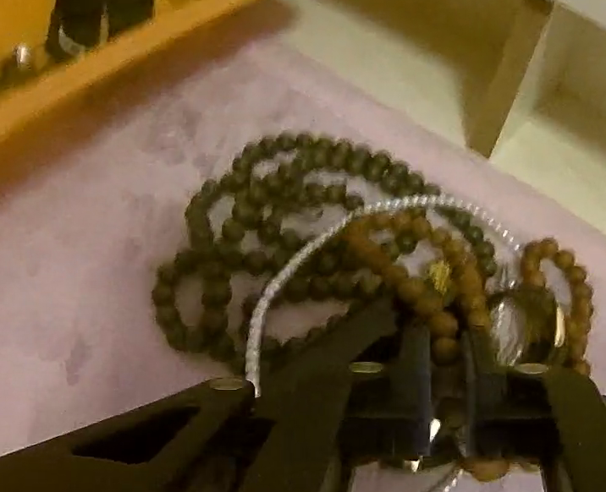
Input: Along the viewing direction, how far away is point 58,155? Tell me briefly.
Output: 9.7 inches.
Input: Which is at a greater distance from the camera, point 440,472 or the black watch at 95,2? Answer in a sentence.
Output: The black watch at 95,2 is deeper.
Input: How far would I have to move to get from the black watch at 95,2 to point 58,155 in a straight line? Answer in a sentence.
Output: My estimate is 2.9 inches.
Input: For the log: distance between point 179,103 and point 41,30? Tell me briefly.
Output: Somewhere around 3.4 inches.
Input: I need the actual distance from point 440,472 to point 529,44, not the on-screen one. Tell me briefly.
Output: Approximately 6.5 inches.
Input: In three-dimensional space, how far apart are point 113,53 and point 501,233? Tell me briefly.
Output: 6.4 inches
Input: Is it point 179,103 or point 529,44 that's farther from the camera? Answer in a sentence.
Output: Point 179,103, it's more distant.
